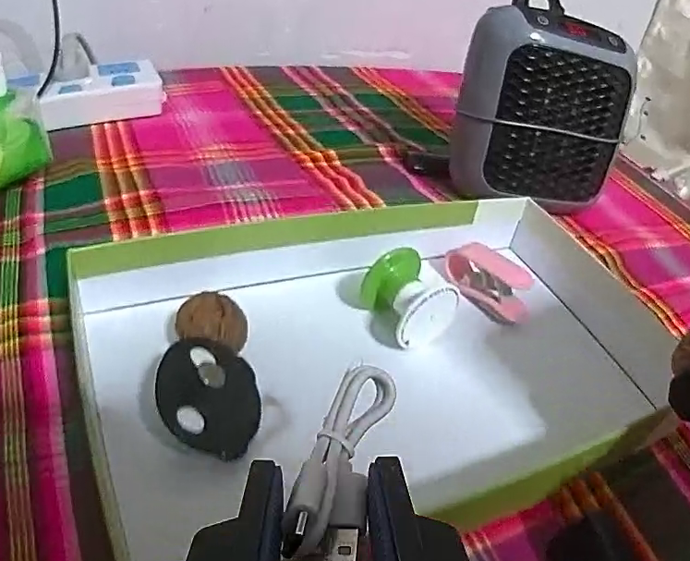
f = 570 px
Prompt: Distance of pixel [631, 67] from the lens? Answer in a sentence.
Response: That's 311 mm.

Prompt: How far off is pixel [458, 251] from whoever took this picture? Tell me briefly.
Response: 277 mm, roughly.

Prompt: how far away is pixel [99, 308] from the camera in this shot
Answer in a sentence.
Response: The camera is 228 mm from pixel [99, 308].

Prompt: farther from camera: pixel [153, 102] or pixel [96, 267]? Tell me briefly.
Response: Probably pixel [153, 102].

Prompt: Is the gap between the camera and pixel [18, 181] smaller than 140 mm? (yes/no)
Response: No

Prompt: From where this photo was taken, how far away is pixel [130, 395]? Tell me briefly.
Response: Maybe 200 mm.

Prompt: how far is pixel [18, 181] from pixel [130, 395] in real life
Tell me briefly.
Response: About 196 mm apart.

